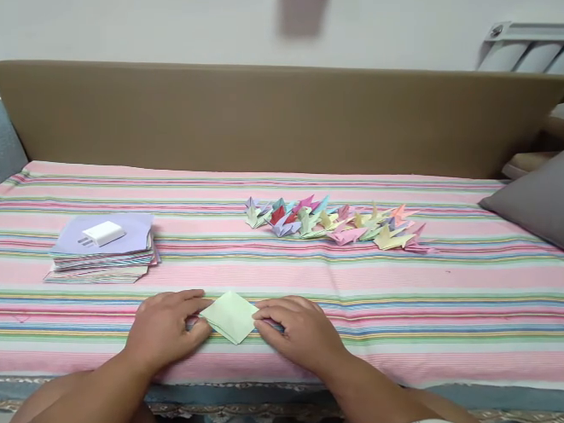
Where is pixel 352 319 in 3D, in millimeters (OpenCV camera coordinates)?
(99, 207, 411)

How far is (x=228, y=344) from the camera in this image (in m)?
0.324

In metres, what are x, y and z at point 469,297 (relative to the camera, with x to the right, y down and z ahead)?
(0.280, 0.178, 0.479)

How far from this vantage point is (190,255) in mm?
454

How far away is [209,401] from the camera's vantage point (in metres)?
0.425

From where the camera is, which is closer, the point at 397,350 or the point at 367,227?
the point at 397,350

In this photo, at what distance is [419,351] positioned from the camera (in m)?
0.374

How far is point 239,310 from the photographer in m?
0.363

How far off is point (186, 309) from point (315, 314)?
6.27 inches

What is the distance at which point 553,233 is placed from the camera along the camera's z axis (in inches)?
26.86

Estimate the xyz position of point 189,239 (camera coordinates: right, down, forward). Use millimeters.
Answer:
(-180, 73, 505)

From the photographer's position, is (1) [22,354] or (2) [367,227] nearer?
(1) [22,354]

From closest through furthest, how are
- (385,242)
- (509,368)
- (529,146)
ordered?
(509,368) < (385,242) < (529,146)

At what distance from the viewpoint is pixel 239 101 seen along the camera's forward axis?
728mm

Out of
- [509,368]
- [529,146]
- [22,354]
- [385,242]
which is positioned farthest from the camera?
[529,146]

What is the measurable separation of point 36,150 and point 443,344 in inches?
43.19

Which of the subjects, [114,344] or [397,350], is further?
[397,350]

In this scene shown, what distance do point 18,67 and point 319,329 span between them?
1.001 meters

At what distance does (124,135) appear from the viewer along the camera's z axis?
68.8cm

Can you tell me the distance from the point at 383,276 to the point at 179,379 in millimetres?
370

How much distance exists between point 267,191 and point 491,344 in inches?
21.95

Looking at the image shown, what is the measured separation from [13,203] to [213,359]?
2.133 feet

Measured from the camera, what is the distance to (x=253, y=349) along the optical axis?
0.331m
